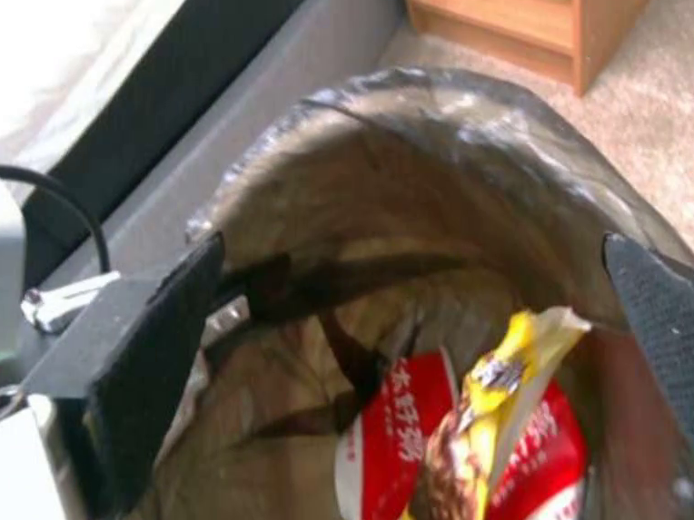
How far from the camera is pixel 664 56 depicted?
680mm

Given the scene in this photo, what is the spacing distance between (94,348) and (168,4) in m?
0.562

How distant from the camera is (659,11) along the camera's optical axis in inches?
28.62

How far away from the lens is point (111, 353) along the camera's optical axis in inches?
3.17

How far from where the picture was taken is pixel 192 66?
2.103 feet

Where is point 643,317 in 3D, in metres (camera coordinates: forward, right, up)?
(0.099, 0.070, -0.010)

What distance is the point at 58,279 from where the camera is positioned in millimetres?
613

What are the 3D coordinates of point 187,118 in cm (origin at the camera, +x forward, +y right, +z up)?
(66.1, -23.5, 15.8)

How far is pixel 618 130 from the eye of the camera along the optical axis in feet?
2.161

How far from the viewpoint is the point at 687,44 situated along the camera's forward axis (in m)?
0.672

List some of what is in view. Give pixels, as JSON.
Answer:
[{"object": "red-and-white cup", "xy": [391, 446]}, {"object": "yellow wrapper", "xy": [492, 402]}]

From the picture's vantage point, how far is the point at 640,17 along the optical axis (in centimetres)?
73.9
